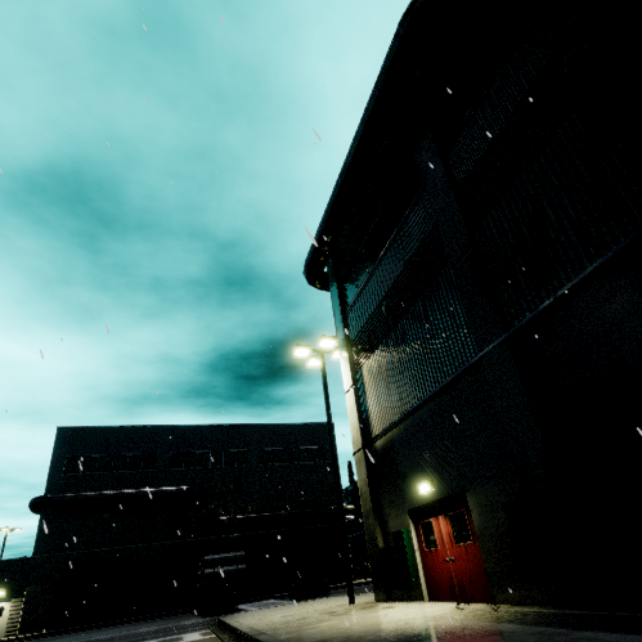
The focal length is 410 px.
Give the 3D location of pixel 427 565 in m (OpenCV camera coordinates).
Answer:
(2.98, 6.84, 10.73)

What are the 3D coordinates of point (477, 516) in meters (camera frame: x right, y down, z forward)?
(3.62, 4.53, 8.90)

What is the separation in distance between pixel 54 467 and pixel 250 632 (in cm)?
3159

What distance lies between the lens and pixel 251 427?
4029 cm

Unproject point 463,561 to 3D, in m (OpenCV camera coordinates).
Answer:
(3.49, 5.90, 9.36)

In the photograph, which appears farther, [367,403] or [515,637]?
[367,403]

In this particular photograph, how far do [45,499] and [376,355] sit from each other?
103ft

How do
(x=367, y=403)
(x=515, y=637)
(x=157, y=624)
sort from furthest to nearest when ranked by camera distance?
(x=157, y=624) > (x=367, y=403) > (x=515, y=637)

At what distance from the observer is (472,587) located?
29.4 ft

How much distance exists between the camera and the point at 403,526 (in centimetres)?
1191

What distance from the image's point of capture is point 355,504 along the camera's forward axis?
52.5 m

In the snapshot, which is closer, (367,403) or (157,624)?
(367,403)

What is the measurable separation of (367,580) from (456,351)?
29428mm

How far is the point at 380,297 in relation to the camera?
14.8 m

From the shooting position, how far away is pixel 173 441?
124ft

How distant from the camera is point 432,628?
258 inches

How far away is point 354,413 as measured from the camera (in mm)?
15647

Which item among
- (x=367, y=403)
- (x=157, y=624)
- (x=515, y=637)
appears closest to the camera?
(x=515, y=637)

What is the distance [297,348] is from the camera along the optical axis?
1778cm

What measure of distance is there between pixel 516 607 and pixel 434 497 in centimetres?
342

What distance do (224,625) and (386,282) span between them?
13.4m

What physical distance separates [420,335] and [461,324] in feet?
6.35
